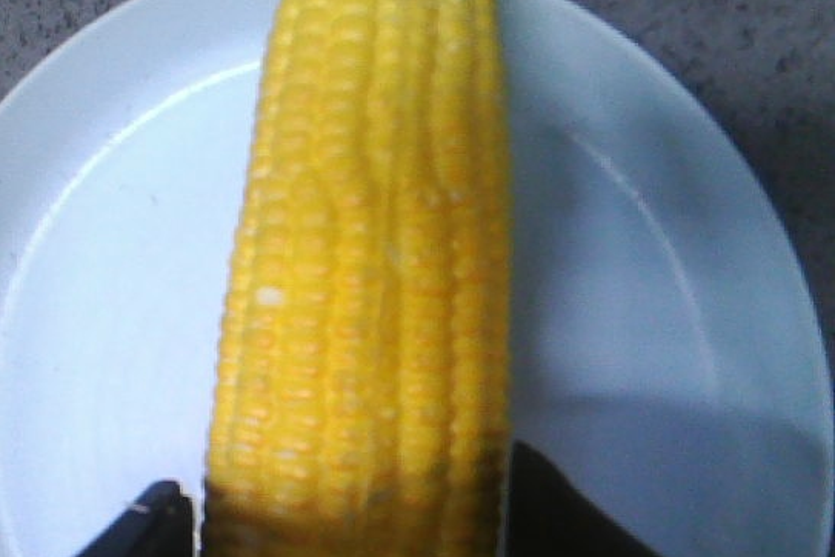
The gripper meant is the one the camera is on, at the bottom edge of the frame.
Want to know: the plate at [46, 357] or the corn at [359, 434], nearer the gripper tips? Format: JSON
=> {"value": "corn"}
